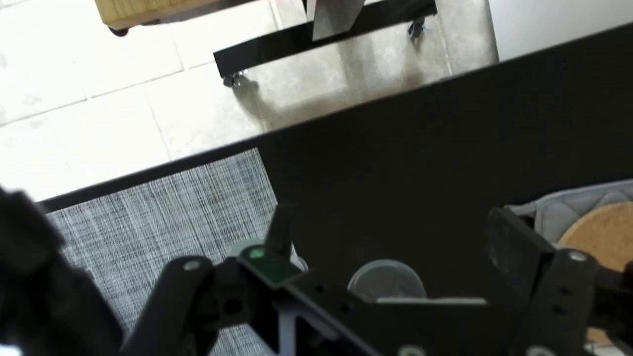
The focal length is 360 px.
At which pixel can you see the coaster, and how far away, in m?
(387, 279), 0.429 m

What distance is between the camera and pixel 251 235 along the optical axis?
432 mm

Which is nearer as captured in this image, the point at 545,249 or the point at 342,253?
the point at 545,249

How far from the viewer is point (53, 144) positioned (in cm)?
114.5

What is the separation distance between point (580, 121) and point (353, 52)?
0.767 m

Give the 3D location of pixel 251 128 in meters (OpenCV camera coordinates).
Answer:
(-0.208, -0.158, 1.132)

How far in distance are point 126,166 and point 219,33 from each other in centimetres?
51.2

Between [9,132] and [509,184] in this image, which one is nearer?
[509,184]

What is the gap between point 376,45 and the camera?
1.091 meters

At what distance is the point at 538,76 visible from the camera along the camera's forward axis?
41.0 cm

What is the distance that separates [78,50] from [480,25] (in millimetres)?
1207

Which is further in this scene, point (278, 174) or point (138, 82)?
point (138, 82)

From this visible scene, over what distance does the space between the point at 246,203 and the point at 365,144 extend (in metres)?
0.154

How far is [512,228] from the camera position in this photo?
0.138m

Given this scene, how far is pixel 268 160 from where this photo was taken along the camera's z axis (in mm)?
417

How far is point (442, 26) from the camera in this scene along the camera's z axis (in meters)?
1.086

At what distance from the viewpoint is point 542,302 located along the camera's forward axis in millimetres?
86

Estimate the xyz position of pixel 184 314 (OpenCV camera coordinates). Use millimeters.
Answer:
(-32, 32, 87)
